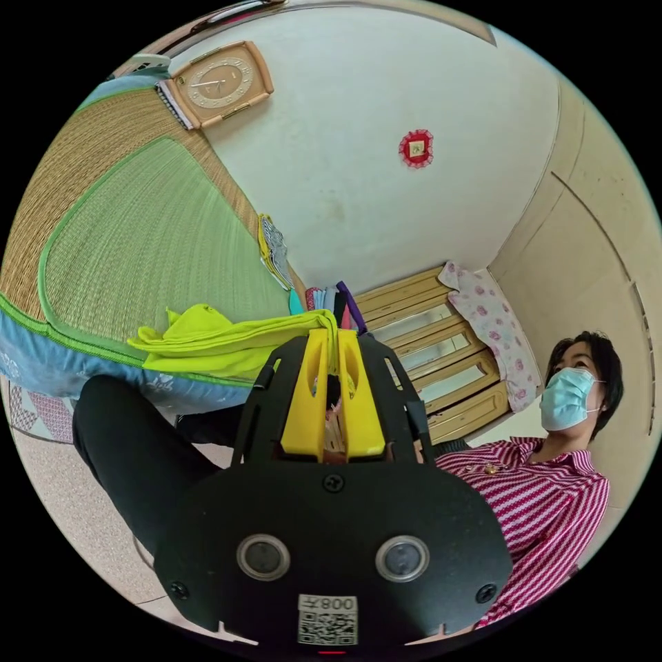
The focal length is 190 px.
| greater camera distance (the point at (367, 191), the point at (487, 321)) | The point at (487, 321) |
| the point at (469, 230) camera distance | 5.8 feet |
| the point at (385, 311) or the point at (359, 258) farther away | The point at (385, 311) |
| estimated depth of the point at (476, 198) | 4.3 feet |
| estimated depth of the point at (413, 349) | 6.9 feet |
